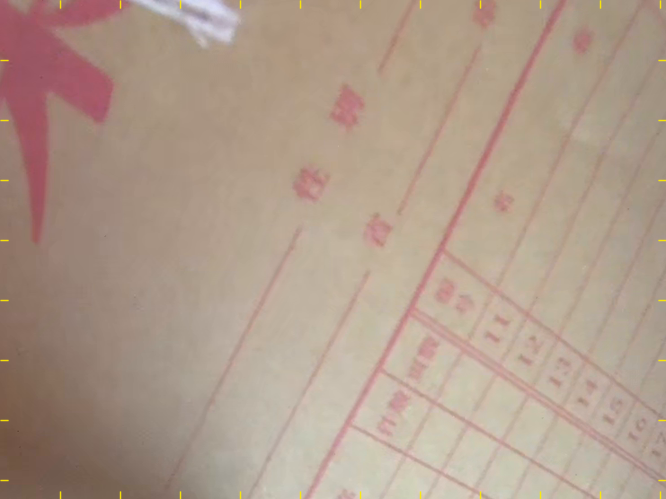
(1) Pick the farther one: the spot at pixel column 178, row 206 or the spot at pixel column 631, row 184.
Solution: spot at pixel column 631, row 184
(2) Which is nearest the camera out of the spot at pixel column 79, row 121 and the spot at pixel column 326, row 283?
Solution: spot at pixel column 79, row 121
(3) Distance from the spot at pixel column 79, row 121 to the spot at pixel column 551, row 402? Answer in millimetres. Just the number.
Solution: 108
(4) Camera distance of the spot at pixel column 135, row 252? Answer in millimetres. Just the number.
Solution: 82
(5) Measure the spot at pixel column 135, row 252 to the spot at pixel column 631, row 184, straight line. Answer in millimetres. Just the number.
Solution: 101
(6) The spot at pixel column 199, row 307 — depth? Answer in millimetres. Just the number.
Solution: 89
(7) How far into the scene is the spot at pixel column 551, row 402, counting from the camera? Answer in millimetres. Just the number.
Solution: 139
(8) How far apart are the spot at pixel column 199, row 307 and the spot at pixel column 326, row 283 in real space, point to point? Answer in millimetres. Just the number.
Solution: 22
